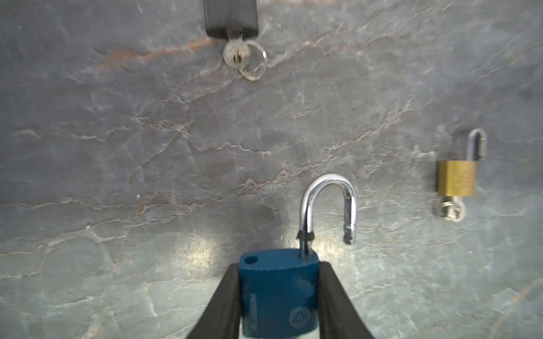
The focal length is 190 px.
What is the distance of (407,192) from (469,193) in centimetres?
4.2

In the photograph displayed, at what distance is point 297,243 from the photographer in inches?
5.26

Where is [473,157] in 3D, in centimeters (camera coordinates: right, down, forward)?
(15.6, -0.7, 15.0)

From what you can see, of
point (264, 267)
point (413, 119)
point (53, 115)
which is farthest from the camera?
point (413, 119)

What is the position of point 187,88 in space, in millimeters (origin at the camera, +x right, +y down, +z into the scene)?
(-56, -47, 122)

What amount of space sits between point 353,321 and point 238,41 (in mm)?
142

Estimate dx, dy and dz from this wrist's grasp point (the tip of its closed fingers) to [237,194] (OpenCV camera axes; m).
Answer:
(-0.025, -0.033, 0.033)

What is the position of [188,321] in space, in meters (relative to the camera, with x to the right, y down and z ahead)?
(-0.057, 0.096, 0.126)

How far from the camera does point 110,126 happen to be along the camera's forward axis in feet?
0.383

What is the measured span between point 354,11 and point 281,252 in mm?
157

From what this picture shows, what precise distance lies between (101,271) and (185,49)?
0.461 ft

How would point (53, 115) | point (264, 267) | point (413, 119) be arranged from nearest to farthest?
point (264, 267) < point (53, 115) < point (413, 119)

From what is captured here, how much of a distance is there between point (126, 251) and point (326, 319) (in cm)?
12.3

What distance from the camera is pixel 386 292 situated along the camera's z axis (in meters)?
0.143

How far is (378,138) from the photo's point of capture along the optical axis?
0.139 metres

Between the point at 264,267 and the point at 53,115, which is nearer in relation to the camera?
the point at 264,267

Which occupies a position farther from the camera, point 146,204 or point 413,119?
point 413,119

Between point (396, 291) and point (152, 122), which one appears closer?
point (152, 122)

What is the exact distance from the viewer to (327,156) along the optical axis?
13.5 centimetres

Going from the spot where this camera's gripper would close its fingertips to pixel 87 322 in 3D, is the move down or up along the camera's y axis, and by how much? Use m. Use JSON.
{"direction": "down", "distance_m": 0.039}

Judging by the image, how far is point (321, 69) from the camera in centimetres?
13.2

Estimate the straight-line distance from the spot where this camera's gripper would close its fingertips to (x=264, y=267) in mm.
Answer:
14

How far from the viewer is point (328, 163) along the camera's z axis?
13.5 centimetres

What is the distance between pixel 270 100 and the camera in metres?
0.129

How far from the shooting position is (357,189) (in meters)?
0.138

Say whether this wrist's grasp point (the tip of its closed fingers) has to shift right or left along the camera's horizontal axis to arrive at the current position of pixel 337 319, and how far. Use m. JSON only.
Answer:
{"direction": "right", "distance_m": 0.022}

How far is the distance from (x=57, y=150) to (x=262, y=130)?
12.3 cm
